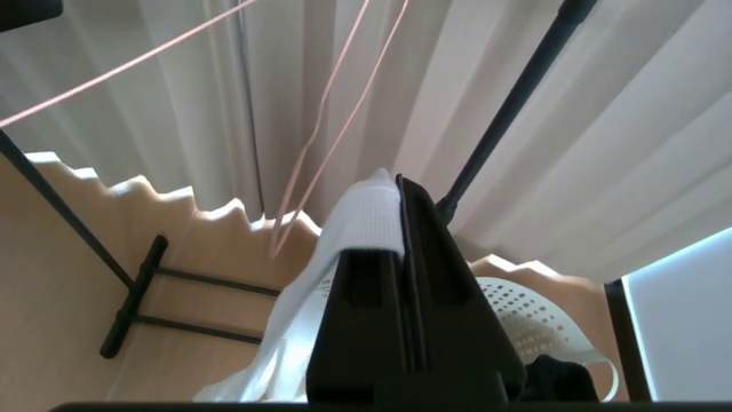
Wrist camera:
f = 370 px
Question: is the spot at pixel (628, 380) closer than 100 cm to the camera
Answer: No.

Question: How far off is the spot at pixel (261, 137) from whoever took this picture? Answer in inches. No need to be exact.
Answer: ~40 in.

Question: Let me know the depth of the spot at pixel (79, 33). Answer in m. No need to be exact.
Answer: ~0.84 m.

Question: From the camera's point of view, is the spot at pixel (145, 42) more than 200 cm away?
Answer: No.

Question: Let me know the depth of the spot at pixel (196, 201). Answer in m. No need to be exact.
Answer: ~1.33 m.

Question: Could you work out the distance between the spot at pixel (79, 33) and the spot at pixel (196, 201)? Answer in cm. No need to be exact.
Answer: ~62 cm.

